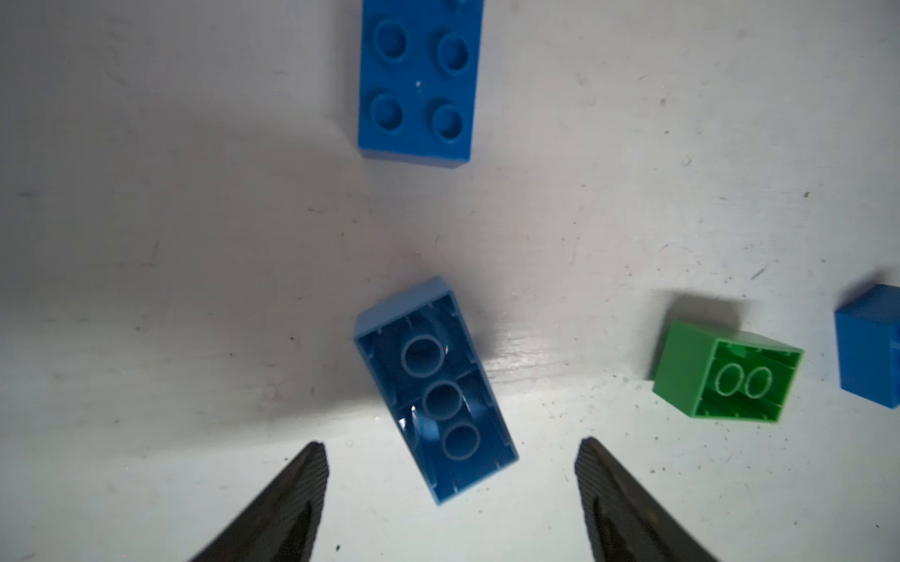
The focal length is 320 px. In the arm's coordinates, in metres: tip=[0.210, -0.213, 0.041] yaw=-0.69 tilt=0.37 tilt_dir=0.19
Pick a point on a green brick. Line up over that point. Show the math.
Green brick: pixel (720, 374)
Spot straight below the gripper: (440, 430)
Gap right in the image ~ 0.112 m
Gap up in the image ~ 0.007 m
Image right, in the arm's axes = (cos(yaw), sin(yaw)) = (cos(-0.69), sin(-0.69)) = (0.771, -0.637)
Image up, in the arm's axes = (-sin(yaw), cos(yaw)) = (0.637, 0.771)
Move = gap right * image right + gap up * image up = 0.112 * (0.771, -0.637) + 0.007 * (0.637, 0.771) = (0.091, -0.066) m
Goal = tip + move = (0.210, -0.213) + (0.091, -0.066) = (0.301, -0.279) m
Length of the move = sqrt(0.091**2 + (-0.066)**2) = 0.112 m
Lined up before moving (within 0.02 m)? 0.112 >= 0.02, so no
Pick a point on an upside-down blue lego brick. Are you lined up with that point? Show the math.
Upside-down blue lego brick: pixel (434, 388)
Spot straight below the gripper: (440, 430)
Gap right in the image ~ -0.001 m
Gap up in the image ~ 0.012 m
Image right, in the arm's axes = (cos(yaw), sin(yaw)) = (cos(-0.69), sin(-0.69)) = (0.771, -0.637)
Image up, in the arm's axes = (-sin(yaw), cos(yaw)) = (0.637, 0.771)
Move = gap right * image right + gap up * image up = -0.001 * (0.771, -0.637) + 0.012 * (0.637, 0.771) = (0.007, 0.010) m
Goal = tip + move = (0.210, -0.213) + (0.007, 0.010) = (0.217, -0.203) m
Length of the move = sqrt(0.007**2 + 0.010**2) = 0.012 m
Lined up (within 0.02 m)? 0.012 < 0.02, so yes
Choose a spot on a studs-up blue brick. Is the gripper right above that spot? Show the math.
Studs-up blue brick: pixel (417, 83)
Spot straight below the gripper: (440, 430)
Gap right in the image ~ -0.005 m
Gap up in the image ~ 0.100 m
Image right, in the arm's axes = (cos(yaw), sin(yaw)) = (cos(-0.69), sin(-0.69)) = (0.771, -0.637)
Image up, in the arm's axes = (-sin(yaw), cos(yaw)) = (0.637, 0.771)
Move = gap right * image right + gap up * image up = -0.005 * (0.771, -0.637) + 0.100 * (0.637, 0.771) = (0.060, 0.080) m
Goal = tip + move = (0.210, -0.213) + (0.060, 0.080) = (0.270, -0.133) m
Length of the move = sqrt(0.060**2 + 0.080**2) = 0.100 m
Lined up (within 0.02 m)? 0.100 >= 0.02, so no
